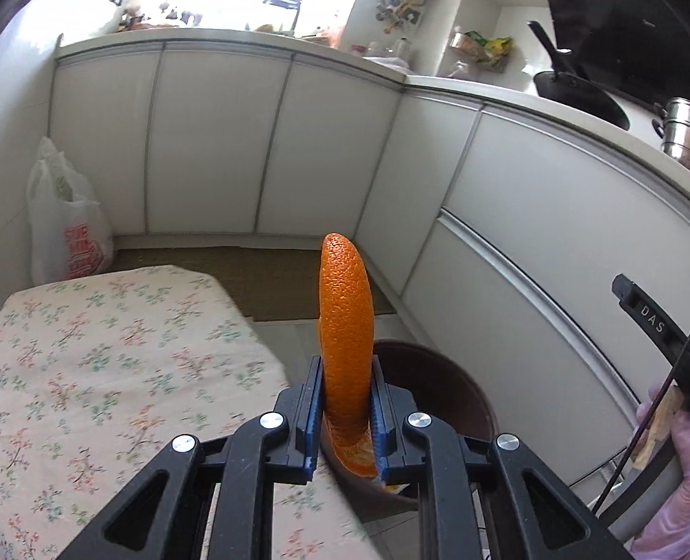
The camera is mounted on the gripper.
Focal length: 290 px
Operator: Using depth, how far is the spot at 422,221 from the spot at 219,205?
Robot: 65.3 cm
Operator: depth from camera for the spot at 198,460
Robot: 5.8 cm
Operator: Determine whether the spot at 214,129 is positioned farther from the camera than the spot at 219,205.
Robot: No
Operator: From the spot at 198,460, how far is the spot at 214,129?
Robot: 91.2 cm
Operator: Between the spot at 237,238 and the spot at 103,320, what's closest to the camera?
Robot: The spot at 103,320
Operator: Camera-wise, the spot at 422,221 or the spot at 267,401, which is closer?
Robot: The spot at 267,401
